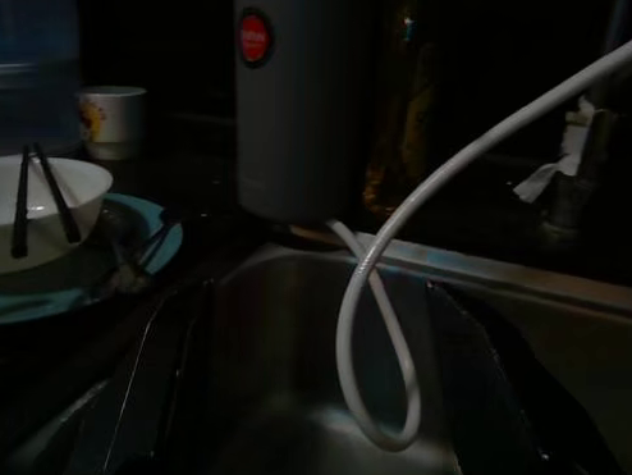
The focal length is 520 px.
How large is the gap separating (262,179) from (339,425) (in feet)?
0.816

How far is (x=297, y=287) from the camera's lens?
18.91 inches

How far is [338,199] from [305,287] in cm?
8.7

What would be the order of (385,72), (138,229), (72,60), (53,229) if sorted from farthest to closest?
1. (72,60)
2. (385,72)
3. (138,229)
4. (53,229)

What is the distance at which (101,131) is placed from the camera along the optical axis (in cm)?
58.7

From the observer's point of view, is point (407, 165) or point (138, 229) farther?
point (407, 165)

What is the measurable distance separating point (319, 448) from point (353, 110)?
31.2 centimetres

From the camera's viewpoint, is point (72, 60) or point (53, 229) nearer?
point (53, 229)

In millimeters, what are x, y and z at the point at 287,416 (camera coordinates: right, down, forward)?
(-29, 172, 505)

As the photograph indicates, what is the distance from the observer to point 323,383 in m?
0.509

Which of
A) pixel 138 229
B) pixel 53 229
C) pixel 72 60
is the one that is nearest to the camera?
pixel 53 229

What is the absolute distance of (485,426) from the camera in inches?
3.30

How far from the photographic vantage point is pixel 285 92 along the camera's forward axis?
418 mm

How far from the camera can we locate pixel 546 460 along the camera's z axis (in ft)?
0.228

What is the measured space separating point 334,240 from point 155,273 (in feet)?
0.669

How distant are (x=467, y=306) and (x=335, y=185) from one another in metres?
0.376

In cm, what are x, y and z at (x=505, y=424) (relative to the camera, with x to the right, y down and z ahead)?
(2.7, 2.7, 7.8)

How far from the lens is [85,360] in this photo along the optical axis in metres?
0.300

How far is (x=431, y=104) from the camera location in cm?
46.8

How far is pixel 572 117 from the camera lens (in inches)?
17.35

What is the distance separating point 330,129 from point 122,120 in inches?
11.29

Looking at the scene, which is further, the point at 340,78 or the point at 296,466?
the point at 296,466

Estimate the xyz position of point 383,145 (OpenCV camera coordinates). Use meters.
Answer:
(0.060, -0.084, 0.473)
